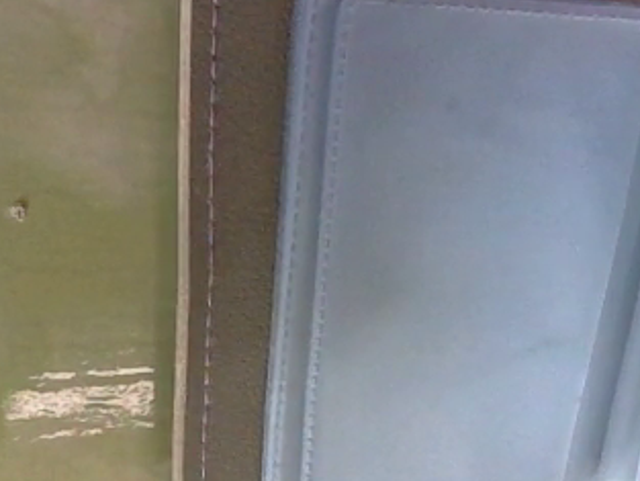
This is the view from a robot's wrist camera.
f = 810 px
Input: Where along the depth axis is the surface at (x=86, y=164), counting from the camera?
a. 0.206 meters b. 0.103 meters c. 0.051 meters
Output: b
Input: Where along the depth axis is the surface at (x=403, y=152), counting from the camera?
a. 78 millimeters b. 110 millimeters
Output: b
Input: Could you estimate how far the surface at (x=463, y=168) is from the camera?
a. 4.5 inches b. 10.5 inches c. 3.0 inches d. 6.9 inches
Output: a
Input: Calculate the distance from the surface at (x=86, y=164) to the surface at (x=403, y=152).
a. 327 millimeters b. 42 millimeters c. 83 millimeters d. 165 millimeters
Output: b
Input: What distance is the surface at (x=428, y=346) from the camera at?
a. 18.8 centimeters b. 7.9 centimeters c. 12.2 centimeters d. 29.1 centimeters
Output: c
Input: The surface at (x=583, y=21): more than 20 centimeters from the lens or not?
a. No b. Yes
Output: a
